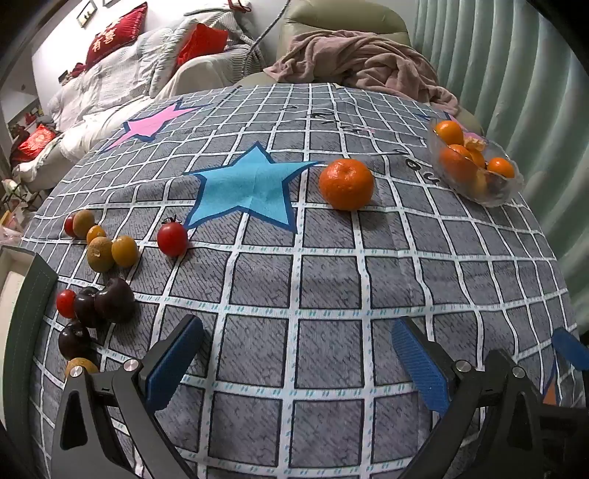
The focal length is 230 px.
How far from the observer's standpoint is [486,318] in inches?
4.34

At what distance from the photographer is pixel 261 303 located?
12.2 centimetres

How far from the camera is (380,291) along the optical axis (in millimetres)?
125

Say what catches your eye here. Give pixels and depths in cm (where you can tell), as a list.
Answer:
- pink blanket (353, 63): 59.2 cm
- loose mandarin (346, 183): 14.3 cm
- cherry tomato (172, 238): 13.0 cm
- glass bowl (510, 195)

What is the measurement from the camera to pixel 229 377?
0.097 meters

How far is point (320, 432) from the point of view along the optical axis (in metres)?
0.081

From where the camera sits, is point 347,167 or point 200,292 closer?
point 200,292

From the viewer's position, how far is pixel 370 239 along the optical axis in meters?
0.148

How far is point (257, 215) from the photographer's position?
0.526ft

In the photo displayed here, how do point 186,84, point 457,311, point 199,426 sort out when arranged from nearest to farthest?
point 199,426
point 457,311
point 186,84

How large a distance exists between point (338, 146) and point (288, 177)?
0.088m

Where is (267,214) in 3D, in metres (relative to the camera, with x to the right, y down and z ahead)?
(-0.022, -0.027, 0.161)

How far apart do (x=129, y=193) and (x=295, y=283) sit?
0.183 metres

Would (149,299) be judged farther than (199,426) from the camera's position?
Yes

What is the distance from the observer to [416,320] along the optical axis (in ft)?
0.372

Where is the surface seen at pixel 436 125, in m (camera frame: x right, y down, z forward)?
(0.155, -0.141, 0.189)

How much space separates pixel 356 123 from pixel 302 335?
0.279 m

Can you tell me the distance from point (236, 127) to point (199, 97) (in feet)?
0.840
